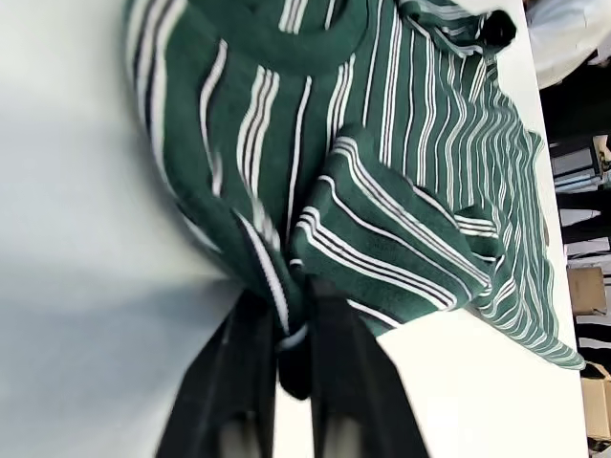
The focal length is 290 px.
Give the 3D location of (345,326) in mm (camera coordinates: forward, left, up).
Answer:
(68, -10, -24)

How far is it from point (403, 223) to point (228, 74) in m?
0.10

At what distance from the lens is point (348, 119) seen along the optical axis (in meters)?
0.14

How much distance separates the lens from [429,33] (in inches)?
8.63

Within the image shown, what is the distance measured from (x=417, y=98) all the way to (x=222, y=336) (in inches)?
7.23

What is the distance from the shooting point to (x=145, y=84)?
90 millimetres

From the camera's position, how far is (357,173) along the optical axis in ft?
0.42

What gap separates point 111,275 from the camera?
83 mm

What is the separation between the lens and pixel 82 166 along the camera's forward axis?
0.08m

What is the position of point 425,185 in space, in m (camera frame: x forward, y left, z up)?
(0.174, -0.071, 0.025)

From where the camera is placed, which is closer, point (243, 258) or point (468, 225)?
point (243, 258)

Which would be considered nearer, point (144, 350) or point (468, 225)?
point (144, 350)

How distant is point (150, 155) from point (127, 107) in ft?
0.05

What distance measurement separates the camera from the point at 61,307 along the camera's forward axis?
0.07 metres

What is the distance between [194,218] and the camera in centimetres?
8.8

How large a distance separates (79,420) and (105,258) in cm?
4.3

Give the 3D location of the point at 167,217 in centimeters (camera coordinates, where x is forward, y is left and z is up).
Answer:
(9.3, 4.4, 0.4)

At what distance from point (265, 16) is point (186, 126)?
0.06m

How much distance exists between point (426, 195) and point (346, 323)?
113 mm

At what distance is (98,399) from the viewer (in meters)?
0.08

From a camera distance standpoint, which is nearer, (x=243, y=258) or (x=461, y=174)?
(x=243, y=258)
